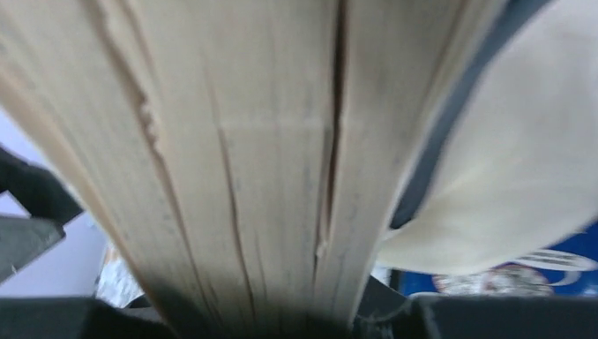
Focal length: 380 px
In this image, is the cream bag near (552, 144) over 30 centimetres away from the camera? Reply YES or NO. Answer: NO
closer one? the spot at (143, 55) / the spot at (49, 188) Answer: The spot at (143, 55)
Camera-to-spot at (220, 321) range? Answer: Around 6.4 centimetres
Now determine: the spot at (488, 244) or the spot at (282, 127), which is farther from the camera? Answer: The spot at (488, 244)
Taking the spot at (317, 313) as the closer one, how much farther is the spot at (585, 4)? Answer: Around 15.5 centimetres
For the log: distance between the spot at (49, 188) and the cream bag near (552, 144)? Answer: Around 36.2 centimetres
